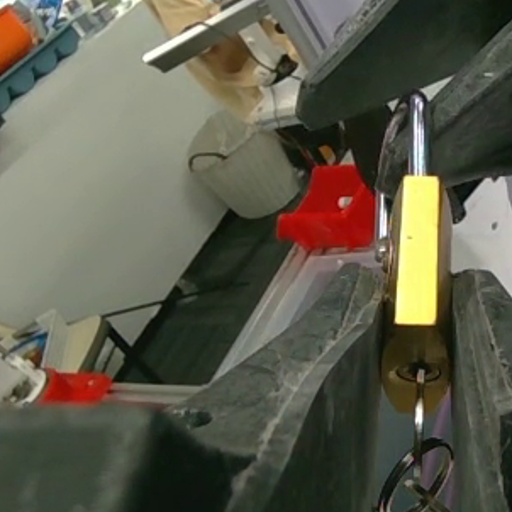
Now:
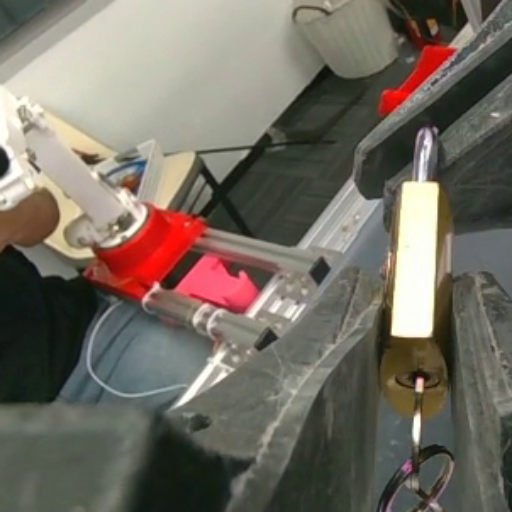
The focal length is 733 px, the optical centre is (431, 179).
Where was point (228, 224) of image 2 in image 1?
[141, 381]
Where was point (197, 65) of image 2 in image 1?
[94, 227]
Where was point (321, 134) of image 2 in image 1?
[232, 278]
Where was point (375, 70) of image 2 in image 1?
[279, 207]
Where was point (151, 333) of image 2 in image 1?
hidden
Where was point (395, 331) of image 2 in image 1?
moved
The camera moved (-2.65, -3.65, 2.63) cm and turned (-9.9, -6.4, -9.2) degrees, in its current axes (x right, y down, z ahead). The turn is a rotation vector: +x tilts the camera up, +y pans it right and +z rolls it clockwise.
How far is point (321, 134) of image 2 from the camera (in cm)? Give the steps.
In image 1: (232, 278)
Lens distortion: small
Corrected for the turn = (232, 278) rotated by (9.9, 6.4, 9.2) degrees = (315, 125)
Parallax in y = 125 - 134 = -9 px, too small to triangulate
Depth ~ 271.3 cm
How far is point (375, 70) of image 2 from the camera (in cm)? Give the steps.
In image 1: (279, 207)
Lens distortion: small
Corrected for the turn = (279, 207) rotated by (9.9, 6.4, 9.2) degrees = (369, 63)
Parallax in y = 63 - 70 = -7 px, too small to triangulate
Depth ~ 285.8 cm
